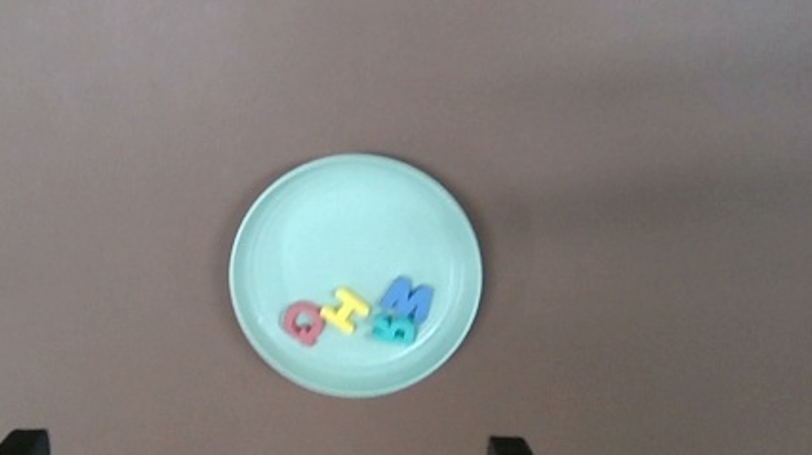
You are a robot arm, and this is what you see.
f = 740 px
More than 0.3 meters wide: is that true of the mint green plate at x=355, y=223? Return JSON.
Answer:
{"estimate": false}
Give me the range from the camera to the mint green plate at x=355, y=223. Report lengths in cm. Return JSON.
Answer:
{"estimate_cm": 60.0}
